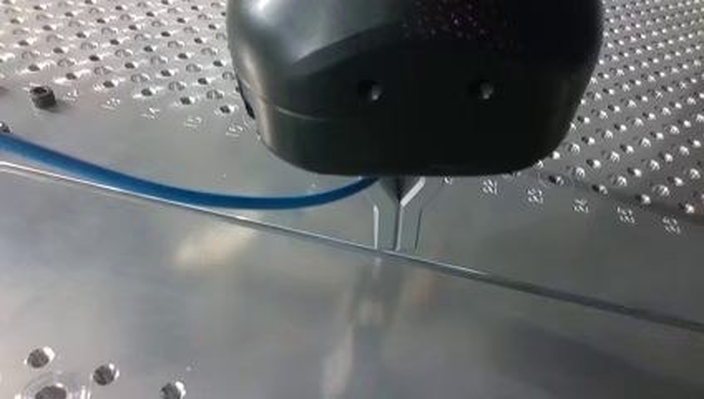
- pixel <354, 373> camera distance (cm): 15
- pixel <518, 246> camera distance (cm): 20
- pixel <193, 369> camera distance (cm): 15
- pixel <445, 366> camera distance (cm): 16
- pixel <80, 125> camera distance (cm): 22
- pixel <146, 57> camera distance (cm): 27
